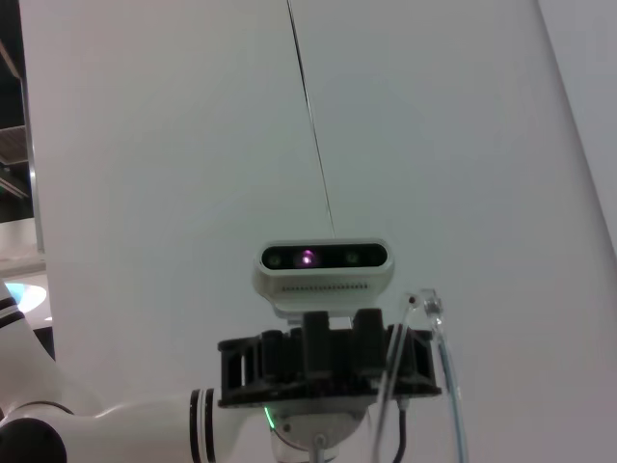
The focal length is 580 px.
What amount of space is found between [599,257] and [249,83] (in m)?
0.516

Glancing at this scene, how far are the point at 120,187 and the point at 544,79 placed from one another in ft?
1.932

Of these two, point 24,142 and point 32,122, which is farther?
point 24,142

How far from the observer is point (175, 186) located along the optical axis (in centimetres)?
77.6

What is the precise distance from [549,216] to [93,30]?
662mm

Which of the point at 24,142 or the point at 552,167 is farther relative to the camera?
the point at 24,142

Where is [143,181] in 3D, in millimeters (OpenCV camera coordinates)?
(-228, -68, 776)

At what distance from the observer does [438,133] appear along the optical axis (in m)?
0.792

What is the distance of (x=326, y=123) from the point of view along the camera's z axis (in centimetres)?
79.0

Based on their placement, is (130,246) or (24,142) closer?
(130,246)

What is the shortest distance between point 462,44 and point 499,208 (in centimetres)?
23.1

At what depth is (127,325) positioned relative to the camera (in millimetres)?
754

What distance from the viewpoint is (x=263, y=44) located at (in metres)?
0.797

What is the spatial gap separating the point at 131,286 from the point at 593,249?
1.980 feet

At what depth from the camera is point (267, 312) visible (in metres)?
0.763

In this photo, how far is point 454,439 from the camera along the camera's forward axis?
0.745m

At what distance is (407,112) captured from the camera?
31.26 inches

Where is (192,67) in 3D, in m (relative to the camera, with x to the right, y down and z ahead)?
(-0.166, -0.224, 0.793)

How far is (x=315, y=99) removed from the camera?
79.2cm

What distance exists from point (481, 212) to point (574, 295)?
158 mm

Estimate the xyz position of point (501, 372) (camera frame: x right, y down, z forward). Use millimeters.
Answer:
(243, 182, 763)
